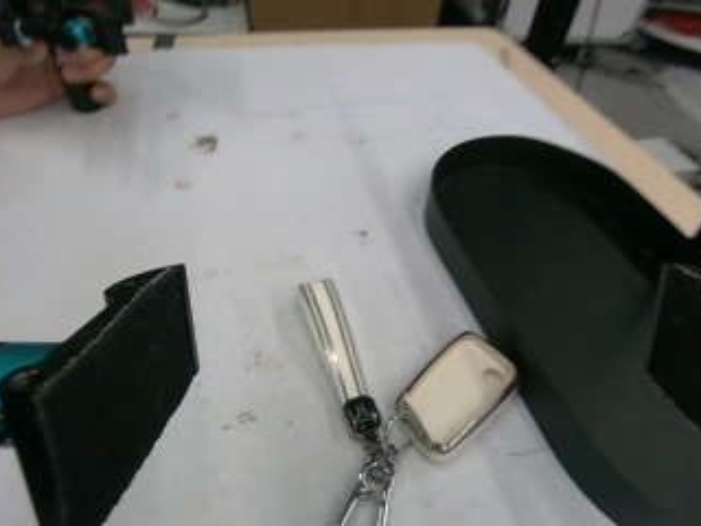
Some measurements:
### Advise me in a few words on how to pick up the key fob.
Grip its case gently by the sides.

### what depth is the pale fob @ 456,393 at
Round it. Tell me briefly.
The camera is 9 inches from the pale fob @ 456,393.

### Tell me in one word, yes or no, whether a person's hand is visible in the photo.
Yes

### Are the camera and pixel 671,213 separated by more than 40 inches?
No

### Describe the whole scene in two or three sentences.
A cream key fob with a metallic rim and a striped strap lies on a scuffed white tabletop, next to a black tray with rounded ends. Black gripper jaws show at the left and right edges. In the background, a hand holds a dark device near the table's wooden border.

